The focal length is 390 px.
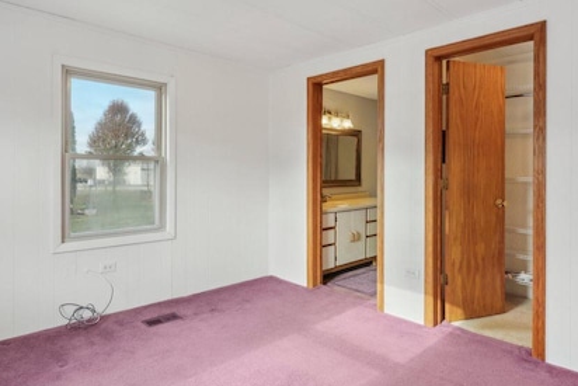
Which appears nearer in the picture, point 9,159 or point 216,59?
point 9,159

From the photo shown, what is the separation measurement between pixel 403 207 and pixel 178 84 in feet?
7.60

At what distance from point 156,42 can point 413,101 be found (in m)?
2.30

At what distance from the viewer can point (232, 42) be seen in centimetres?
346

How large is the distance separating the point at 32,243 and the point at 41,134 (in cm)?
82

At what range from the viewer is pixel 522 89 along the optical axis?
4160 millimetres

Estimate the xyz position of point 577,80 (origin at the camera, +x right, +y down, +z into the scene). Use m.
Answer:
(1.75, -0.70, 2.60)

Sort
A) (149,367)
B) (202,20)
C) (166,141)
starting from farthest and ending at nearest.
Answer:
1. (166,141)
2. (202,20)
3. (149,367)

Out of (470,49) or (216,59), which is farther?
(216,59)

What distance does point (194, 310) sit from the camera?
339 centimetres

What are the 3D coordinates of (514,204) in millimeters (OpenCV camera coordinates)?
(2325, 103, 4412)

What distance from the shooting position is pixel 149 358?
251 centimetres

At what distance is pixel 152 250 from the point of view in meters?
3.47

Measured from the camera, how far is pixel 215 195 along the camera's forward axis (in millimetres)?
3993

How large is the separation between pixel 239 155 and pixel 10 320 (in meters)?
2.51

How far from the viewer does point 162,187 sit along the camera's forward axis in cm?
359

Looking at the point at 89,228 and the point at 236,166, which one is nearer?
the point at 89,228

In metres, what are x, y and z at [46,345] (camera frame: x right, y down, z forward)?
(-1.68, 1.06, 2.58)

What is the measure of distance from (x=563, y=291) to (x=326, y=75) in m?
2.57

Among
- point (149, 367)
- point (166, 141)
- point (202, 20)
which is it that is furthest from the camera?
point (166, 141)

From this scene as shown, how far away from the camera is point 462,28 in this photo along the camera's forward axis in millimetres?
3075

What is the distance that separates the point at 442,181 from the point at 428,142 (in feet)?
1.14

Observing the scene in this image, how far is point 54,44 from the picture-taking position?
2.75m
